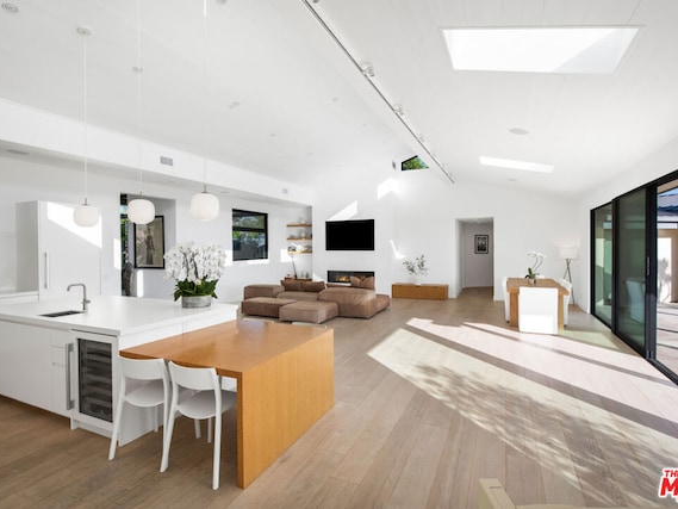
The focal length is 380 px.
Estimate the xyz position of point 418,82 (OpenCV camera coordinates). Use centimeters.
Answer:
(78, -169, 371)

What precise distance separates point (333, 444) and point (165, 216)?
7.02m

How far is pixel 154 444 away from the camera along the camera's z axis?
2.63 m

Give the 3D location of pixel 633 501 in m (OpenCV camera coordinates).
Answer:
(1.54, 1.29, 1.99)

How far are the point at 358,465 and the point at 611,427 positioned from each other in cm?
197

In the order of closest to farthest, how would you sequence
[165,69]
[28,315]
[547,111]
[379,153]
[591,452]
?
[591,452] → [28,315] → [547,111] → [165,69] → [379,153]

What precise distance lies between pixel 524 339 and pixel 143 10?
6128mm

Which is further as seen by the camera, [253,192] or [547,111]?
[253,192]

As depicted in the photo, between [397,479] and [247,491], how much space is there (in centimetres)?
87

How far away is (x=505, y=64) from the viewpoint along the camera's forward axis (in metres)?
3.01

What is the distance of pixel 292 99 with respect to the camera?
19.9 ft

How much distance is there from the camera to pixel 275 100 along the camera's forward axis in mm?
5965

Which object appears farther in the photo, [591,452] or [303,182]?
[303,182]

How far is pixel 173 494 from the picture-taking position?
2.08 metres

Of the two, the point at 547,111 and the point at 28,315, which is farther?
the point at 547,111

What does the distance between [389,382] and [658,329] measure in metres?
4.86

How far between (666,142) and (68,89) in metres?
6.55

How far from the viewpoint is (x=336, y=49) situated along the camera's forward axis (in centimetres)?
331

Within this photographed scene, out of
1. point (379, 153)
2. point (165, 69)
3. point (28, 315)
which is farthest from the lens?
point (379, 153)

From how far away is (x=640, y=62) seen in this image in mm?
2459

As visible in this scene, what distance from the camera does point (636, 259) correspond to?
4.84 metres

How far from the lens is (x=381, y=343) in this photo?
537 centimetres

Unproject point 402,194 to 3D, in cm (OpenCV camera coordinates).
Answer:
(184, -174, 1101)
